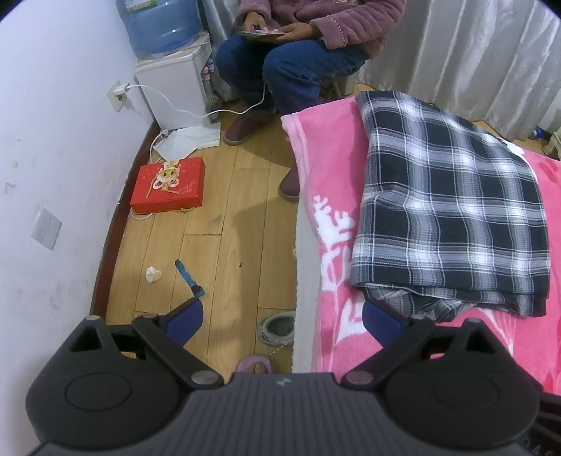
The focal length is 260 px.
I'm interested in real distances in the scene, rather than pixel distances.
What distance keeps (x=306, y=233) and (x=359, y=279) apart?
7.4cm

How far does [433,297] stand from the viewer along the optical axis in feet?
0.53

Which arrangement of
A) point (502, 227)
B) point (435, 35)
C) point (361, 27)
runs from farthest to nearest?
point (435, 35), point (361, 27), point (502, 227)

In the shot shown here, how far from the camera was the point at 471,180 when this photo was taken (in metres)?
0.18

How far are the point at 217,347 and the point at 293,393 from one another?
2.233 feet

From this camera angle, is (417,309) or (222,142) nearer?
(417,309)

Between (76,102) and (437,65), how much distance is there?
138.6 cm

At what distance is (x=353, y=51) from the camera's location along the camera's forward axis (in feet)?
1.82

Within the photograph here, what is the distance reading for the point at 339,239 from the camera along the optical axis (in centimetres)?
20.9

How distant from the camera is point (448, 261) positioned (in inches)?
6.39

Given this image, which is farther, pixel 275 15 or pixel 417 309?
pixel 275 15

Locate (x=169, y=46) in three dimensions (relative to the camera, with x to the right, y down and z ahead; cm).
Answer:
(-38.3, -64.9, 66.5)

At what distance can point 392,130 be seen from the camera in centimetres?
19.9

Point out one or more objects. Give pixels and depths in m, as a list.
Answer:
- cloth (452, 203): 0.180 m
- red box (168, 191): 0.779 m
- seated person (298, 60): 0.514 m

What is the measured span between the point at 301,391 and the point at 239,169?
88.0 cm

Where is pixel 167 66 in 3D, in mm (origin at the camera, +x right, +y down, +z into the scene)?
(-394, -588, 709)

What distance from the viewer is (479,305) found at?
158 millimetres

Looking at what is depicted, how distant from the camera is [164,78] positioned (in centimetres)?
75.5
